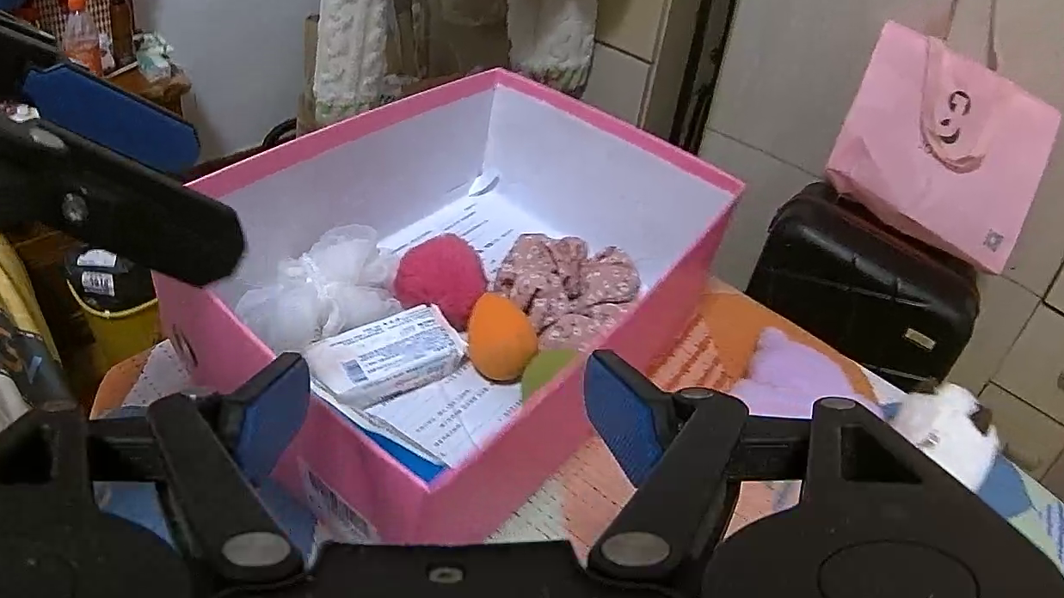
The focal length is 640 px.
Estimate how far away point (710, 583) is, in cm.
4.8
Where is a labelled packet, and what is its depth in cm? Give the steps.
Location: (390, 350)
Edges: (375, 322), (401, 393)
Size in the image = √((401 - 375)² + (393 - 322)²) = 76 px
Actual size ≈ 4.3 cm
Depth = focal length · actual size / size in the image = 640 · 4.3 / 76 = 36.2 cm
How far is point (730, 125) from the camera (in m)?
1.02
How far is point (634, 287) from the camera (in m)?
0.40
